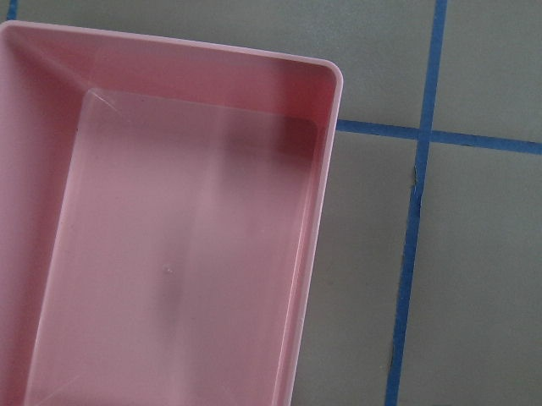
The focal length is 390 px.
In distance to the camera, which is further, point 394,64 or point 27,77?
point 394,64

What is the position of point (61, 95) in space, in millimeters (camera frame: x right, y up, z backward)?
(-182, 92, -337)

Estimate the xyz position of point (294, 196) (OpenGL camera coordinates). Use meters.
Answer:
(0.020, 0.004, -0.346)

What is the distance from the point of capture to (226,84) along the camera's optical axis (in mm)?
308

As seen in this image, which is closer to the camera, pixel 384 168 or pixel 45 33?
pixel 45 33

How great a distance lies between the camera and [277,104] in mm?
328

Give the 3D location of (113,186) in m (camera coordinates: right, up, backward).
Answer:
(-0.145, 0.014, -0.359)

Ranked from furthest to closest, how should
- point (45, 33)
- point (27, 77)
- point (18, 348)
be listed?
point (18, 348) → point (27, 77) → point (45, 33)

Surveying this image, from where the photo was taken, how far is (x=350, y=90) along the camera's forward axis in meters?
0.350

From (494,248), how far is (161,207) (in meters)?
0.291

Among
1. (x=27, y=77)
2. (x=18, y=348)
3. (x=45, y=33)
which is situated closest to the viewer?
(x=45, y=33)

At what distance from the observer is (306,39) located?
357 mm

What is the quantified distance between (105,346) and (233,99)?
9.72 inches

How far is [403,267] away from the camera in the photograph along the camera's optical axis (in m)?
0.337

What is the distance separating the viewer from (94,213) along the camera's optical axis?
358mm

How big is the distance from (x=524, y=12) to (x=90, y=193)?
16.61 inches

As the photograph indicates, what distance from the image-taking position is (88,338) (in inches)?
13.84

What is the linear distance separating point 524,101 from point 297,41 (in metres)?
0.205

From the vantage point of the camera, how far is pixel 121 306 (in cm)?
35.1

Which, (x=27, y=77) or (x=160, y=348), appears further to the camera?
(x=160, y=348)

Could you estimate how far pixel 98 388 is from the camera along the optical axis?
0.348 metres

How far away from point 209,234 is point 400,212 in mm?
168

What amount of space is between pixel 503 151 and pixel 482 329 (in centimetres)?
15.2
